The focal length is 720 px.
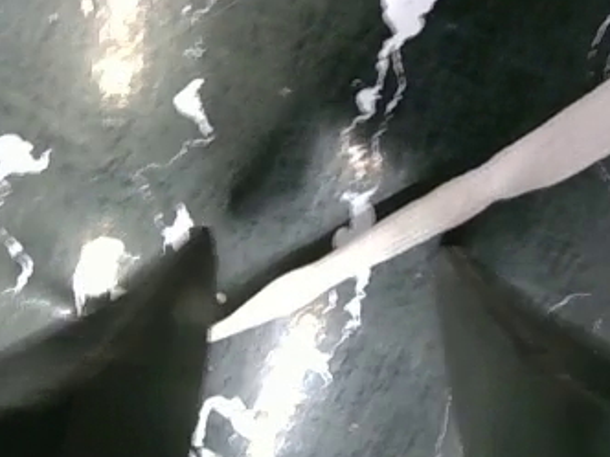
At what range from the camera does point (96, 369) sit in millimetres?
86

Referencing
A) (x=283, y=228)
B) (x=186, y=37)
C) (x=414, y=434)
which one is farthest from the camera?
(x=414, y=434)

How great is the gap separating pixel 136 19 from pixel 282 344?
8.4cm

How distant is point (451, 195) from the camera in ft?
0.462

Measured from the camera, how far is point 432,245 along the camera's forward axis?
0.150 meters

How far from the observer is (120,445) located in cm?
9.2

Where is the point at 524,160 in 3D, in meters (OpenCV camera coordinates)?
(0.041, -0.013, 0.133)

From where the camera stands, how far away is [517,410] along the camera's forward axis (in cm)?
9.2

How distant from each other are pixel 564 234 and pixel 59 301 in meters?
0.122

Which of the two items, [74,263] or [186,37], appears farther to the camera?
[74,263]

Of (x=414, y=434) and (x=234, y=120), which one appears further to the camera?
(x=414, y=434)

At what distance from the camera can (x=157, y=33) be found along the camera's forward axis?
0.440 ft

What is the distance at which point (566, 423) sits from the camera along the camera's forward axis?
7.3 cm

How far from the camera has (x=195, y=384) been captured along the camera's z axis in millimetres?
140

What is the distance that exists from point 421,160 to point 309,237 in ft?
0.103

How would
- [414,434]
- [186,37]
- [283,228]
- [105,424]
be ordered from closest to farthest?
[105,424]
[186,37]
[283,228]
[414,434]

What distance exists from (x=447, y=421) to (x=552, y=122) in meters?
0.085

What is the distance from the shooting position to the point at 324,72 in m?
0.132

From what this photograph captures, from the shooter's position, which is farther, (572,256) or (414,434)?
(414,434)

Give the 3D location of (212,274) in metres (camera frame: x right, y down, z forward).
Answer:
(-0.021, 0.010, 0.162)

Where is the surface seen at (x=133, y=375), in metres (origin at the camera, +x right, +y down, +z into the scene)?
(-0.022, 0.019, 0.097)

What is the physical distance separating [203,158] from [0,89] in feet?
0.147

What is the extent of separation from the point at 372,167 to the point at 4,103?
0.079m
